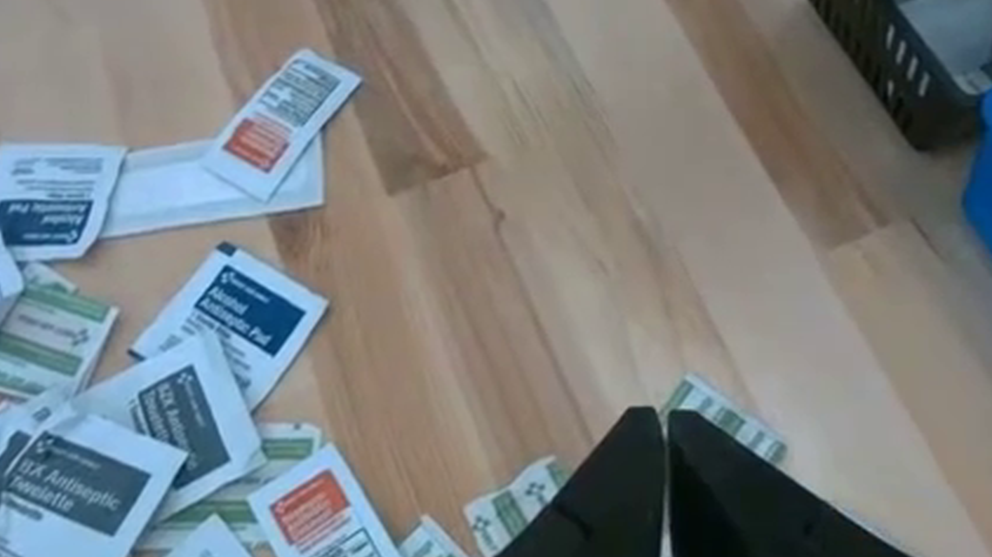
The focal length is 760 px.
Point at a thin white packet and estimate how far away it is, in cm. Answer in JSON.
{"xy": [278, 121], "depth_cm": 29.0}
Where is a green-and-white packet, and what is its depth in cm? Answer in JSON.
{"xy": [43, 351], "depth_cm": 25.9}
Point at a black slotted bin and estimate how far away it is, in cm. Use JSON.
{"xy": [927, 102], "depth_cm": 24.9}
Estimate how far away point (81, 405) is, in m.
0.25
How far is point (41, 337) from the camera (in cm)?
26.1
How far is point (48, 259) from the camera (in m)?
0.27
